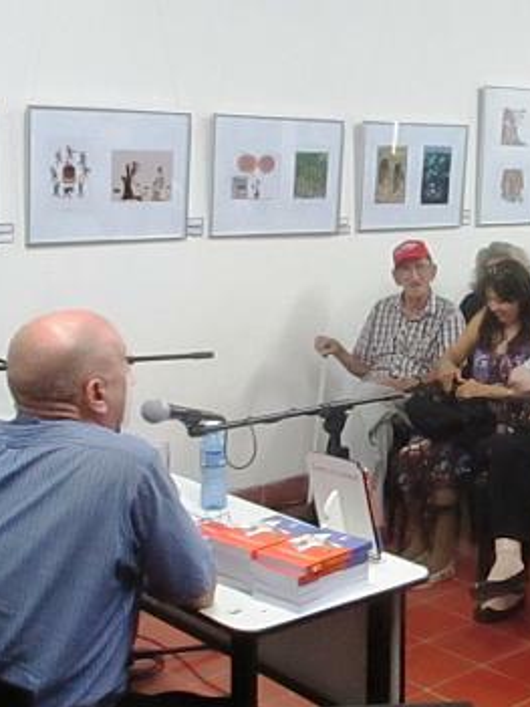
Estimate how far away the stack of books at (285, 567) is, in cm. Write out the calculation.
Edges: (197, 522), (367, 570)
Physical size across the view ≈ 36.1 cm
Size in the image = √((367 - 197)² + (570 - 522)²) = 177 px
Focal length ≈ 1220 px
Distance = focal length × physical size / size in the image = 1220 × 36.1 / 177 = 248.8 cm
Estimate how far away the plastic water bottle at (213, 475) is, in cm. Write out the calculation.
Edges: (214, 431), (214, 512)
Physical size across the view ≈ 19.1 cm
Size in the image = 512 - 431 = 81 px
Distance = focal length × physical size / size in the image = 1220 × 19.1 / 81 = 287.7 cm
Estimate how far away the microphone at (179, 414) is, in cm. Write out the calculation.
Edges: (139, 411), (224, 429)
Physical size across the view ≈ 20.3 cm
Size in the image = √((224 - 139)² + (429 - 411)²) = 87 px
Distance = focal length × physical size / size in the image = 1220 × 20.3 / 87 = 284.7 cm
